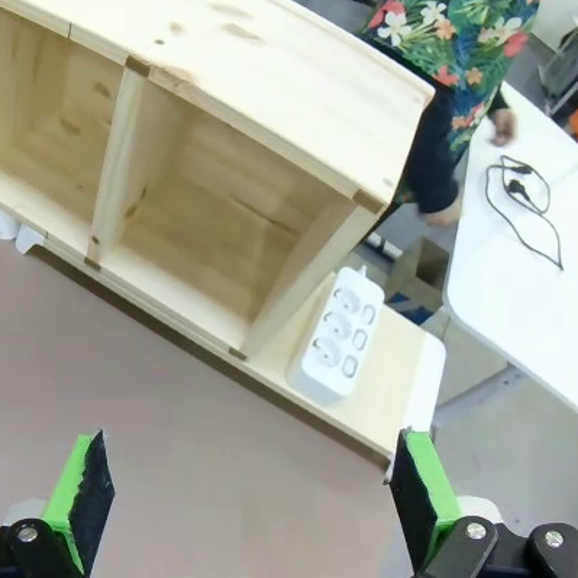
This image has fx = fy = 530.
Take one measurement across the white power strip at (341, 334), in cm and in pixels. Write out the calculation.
Actual span ≈ 7.3 cm
Edge pixels: (316, 321), (369, 349)
Apparent span = √((369 − 316)² + (349 − 321)²) = 60 px
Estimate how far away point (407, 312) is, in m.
2.094
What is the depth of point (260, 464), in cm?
58.8
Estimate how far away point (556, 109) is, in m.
3.870
